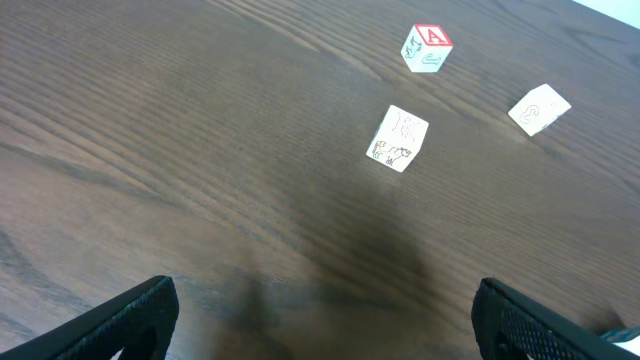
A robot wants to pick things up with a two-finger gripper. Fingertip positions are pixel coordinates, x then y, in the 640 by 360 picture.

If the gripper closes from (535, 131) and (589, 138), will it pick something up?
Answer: No

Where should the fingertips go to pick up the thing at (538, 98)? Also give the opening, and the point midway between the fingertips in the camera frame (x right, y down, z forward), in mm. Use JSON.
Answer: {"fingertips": [[497, 101], [561, 141]], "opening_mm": 67, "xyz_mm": [188, -54, 294]}

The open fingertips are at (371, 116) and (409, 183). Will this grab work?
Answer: Yes

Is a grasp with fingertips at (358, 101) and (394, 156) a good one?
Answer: No

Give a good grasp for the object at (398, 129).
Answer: [[359, 131], [423, 162]]

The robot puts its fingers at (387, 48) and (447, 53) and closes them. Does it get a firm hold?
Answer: Yes

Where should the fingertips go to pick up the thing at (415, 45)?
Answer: [[387, 57], [453, 56]]

